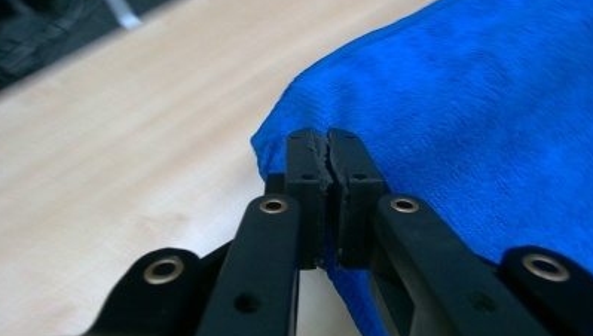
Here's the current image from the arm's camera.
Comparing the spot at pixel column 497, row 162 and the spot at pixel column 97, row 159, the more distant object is the spot at pixel column 97, row 159.
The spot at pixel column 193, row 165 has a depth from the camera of 7.6 inches.
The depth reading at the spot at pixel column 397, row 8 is 9.3 inches.
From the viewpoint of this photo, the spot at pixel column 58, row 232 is 7.1 inches away.
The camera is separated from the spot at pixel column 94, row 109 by 9.0 inches.
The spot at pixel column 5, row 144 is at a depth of 8.8 inches.
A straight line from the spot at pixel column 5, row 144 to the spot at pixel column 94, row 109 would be 2.5 inches long.
